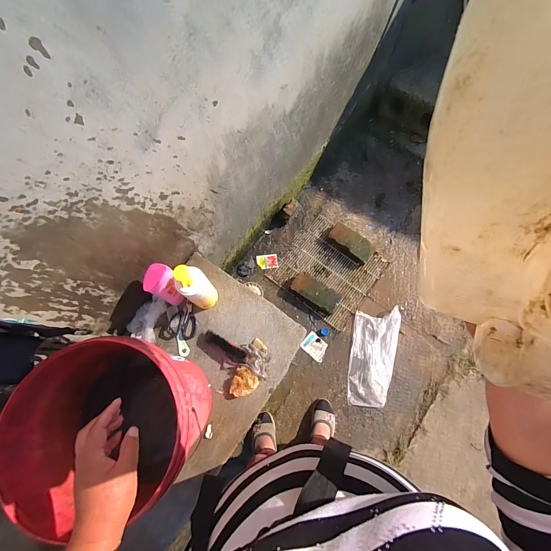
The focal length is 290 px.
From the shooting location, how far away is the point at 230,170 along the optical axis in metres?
0.895

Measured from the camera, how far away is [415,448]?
1218 mm

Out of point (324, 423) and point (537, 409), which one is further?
point (324, 423)

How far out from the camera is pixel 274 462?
367mm

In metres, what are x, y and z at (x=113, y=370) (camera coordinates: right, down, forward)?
(-0.398, 0.233, 0.717)

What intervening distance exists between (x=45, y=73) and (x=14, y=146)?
0.104 meters

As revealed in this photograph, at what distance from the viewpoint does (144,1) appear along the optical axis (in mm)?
414

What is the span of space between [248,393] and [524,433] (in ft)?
2.338

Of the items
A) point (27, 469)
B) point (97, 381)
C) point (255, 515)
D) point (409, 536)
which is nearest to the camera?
point (409, 536)

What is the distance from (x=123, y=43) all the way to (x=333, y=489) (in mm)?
637

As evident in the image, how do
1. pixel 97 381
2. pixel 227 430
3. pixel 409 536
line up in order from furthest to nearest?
pixel 227 430
pixel 97 381
pixel 409 536

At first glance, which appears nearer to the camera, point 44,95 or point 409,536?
point 409,536

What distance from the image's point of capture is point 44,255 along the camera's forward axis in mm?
536

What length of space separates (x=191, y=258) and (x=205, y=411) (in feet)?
1.603

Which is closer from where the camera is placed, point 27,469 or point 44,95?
point 44,95

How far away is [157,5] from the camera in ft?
1.415

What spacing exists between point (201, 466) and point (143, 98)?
885 millimetres

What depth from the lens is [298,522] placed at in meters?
0.245

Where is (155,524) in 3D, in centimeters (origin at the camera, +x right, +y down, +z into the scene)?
(-29.6, 61.8, 72.6)

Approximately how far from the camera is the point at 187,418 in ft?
1.728

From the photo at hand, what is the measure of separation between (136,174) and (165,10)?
0.896 feet

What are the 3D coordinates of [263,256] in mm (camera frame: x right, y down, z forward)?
(-61, -101, 1517)

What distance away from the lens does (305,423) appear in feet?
4.104
